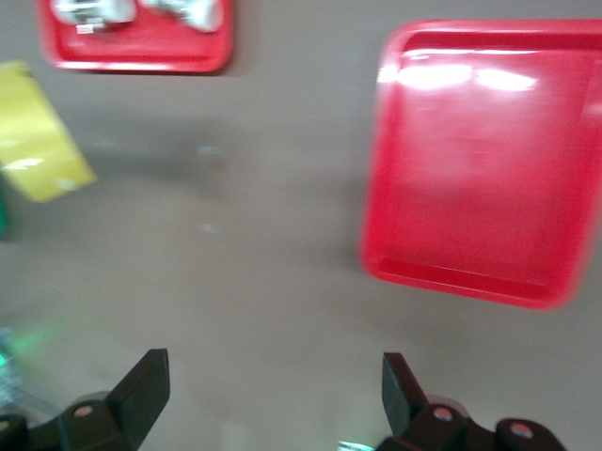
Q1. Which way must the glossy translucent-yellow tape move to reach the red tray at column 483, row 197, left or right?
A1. right

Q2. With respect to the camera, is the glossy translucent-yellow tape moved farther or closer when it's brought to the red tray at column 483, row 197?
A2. farther

